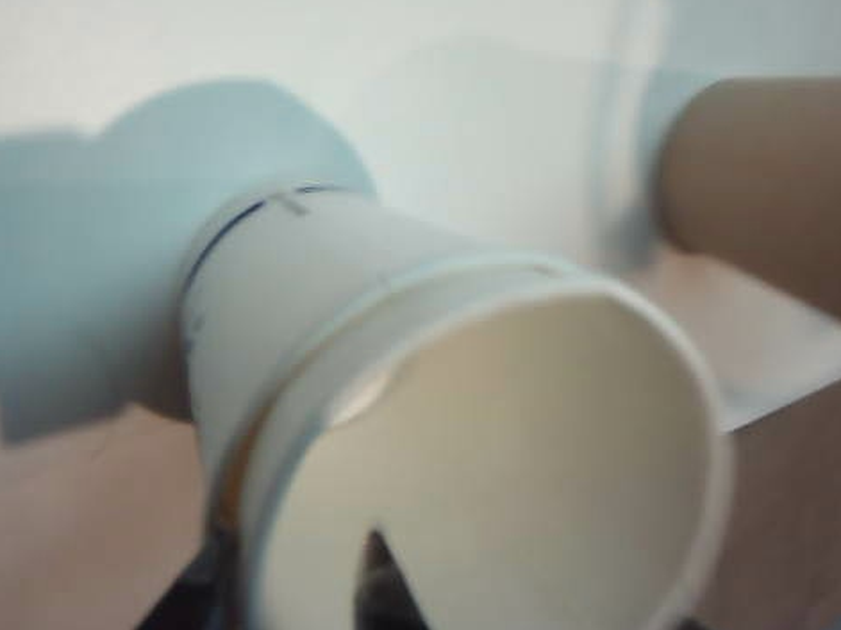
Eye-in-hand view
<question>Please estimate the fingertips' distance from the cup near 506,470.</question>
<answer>Around 0.076 m.</answer>
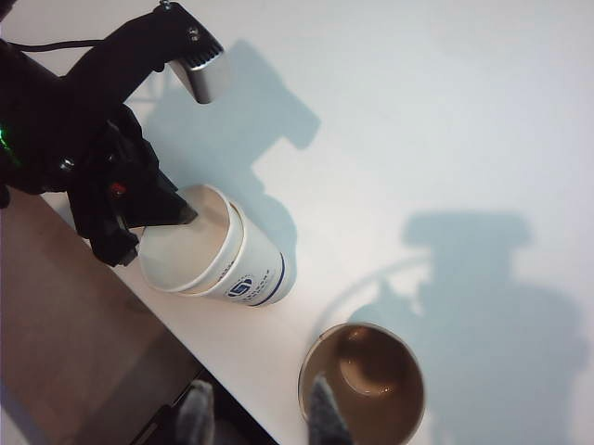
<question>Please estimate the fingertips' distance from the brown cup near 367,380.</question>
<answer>Around 0.255 m.</answer>
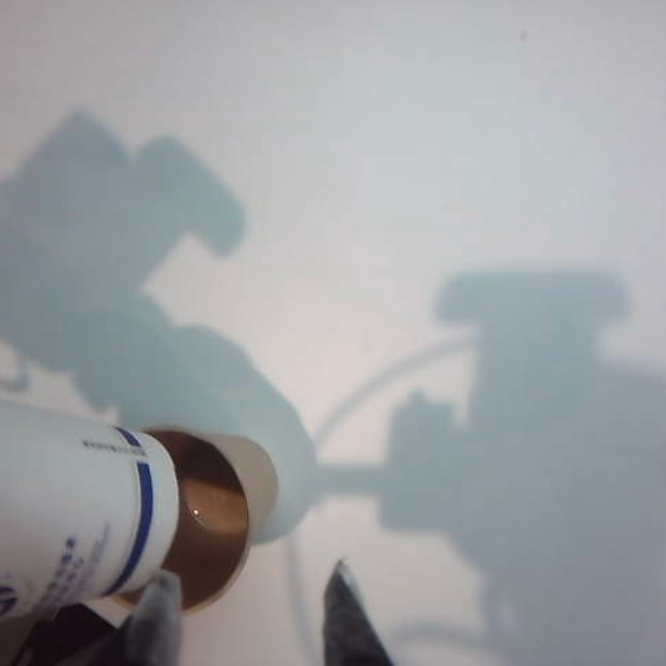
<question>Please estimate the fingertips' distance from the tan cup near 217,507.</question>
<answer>Around 0.258 m.</answer>
